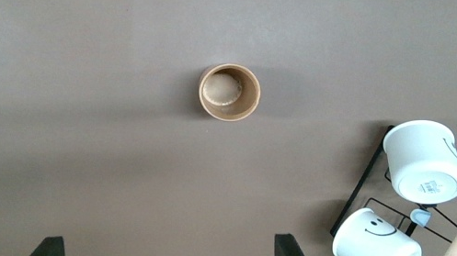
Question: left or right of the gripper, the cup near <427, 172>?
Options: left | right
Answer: right

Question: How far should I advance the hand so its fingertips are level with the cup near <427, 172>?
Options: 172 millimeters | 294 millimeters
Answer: 294 millimeters

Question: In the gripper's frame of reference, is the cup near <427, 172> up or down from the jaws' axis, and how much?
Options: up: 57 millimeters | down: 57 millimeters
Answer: down: 57 millimeters

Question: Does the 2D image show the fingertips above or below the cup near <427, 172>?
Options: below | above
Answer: below

